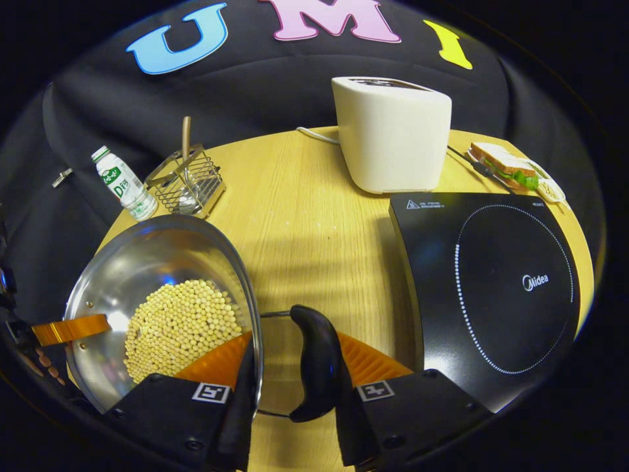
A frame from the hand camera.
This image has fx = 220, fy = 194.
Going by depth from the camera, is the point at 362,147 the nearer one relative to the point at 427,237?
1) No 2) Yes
1)
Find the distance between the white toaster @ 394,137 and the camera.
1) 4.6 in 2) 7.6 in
2)
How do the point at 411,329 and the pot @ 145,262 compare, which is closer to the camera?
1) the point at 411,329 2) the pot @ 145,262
1)
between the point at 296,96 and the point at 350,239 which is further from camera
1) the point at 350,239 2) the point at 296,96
2)
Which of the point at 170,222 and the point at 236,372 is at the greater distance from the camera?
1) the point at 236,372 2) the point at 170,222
2)
